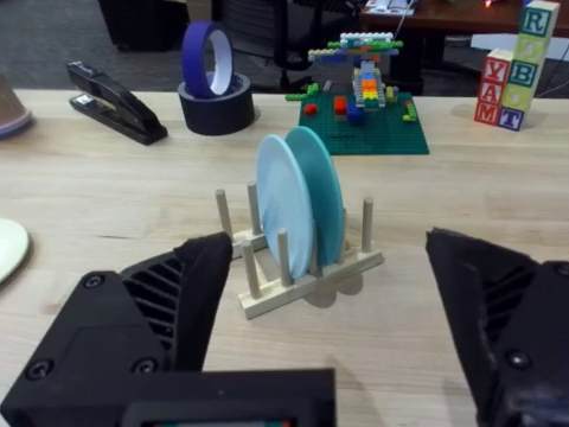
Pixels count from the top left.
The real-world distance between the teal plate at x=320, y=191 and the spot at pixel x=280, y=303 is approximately 98 millimeters.
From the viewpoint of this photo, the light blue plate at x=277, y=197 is 348 millimeters away.
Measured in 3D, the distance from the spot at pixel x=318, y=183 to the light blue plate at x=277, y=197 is 44 millimeters.
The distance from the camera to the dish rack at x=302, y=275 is 323 millimeters.
